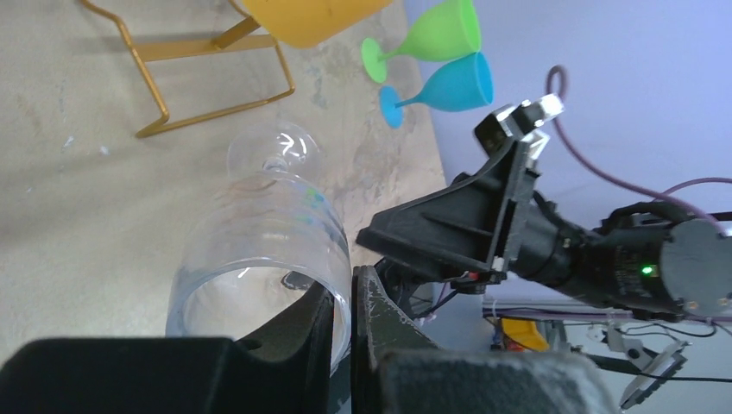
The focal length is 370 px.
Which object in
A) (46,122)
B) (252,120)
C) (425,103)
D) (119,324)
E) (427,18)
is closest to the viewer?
(46,122)

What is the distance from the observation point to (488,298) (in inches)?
35.49

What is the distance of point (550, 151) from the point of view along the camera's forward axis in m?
0.733

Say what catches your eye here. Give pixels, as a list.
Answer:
- wine glass rack [217,111]

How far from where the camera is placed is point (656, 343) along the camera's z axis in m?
0.782

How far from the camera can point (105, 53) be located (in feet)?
0.925

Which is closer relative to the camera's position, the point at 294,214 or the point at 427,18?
the point at 294,214

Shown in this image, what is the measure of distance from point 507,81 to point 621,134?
0.229m

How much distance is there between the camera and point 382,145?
0.611 meters

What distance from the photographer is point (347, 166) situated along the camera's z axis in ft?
1.721

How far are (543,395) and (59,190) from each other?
315mm

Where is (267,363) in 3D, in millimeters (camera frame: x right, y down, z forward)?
(-12, 17, 41)

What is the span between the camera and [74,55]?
0.265 m

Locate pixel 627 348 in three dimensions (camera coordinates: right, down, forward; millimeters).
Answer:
(588, 317, 841)

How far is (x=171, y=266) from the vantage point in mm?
306

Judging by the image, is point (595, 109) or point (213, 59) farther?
point (595, 109)

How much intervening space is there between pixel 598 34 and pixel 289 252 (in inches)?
28.92

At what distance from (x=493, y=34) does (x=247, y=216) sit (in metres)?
0.731
